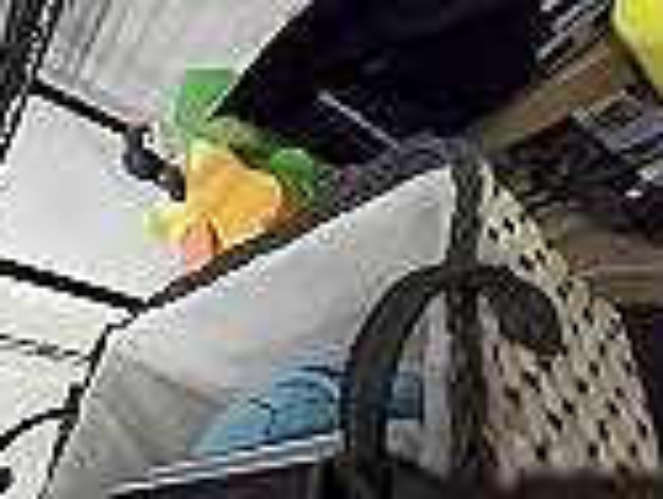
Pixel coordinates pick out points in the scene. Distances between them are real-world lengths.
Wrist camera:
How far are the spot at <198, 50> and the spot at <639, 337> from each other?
907 mm.
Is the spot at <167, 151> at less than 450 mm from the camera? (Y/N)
N.
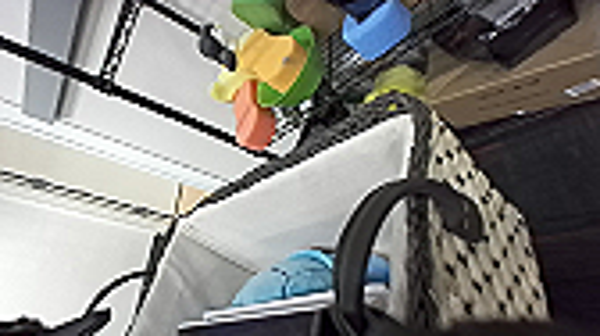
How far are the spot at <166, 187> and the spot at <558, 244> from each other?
2999 mm.
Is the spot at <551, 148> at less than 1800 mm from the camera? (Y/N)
Y.
